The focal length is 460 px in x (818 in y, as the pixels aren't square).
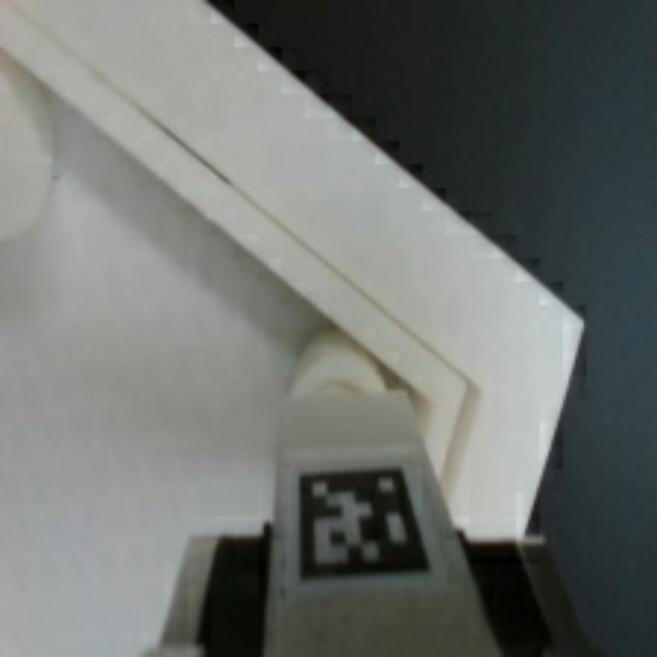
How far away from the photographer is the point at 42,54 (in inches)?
4.47

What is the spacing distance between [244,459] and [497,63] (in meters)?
0.10

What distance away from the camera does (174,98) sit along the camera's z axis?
11.3 centimetres

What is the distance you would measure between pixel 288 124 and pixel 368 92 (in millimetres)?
36

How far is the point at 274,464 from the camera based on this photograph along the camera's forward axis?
0.484 ft

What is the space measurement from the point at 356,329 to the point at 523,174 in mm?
63

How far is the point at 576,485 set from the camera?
148mm

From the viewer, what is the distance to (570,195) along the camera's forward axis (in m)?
0.14

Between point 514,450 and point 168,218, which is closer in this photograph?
point 514,450

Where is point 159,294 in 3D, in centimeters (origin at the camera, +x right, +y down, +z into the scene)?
(-5.4, -0.5, 14.4)

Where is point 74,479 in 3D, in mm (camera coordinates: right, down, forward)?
(-83, 28, 149)

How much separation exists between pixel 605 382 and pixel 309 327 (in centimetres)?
9.3

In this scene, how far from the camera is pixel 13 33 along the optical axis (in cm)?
11.3

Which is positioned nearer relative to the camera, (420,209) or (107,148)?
(420,209)

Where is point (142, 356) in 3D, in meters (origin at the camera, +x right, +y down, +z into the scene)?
(-0.060, 0.006, 0.145)

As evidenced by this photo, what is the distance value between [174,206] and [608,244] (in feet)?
0.43

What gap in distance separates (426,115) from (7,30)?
0.365 ft

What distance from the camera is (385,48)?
13.8 cm

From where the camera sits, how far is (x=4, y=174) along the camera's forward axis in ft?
0.43

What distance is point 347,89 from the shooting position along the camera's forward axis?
13.9cm
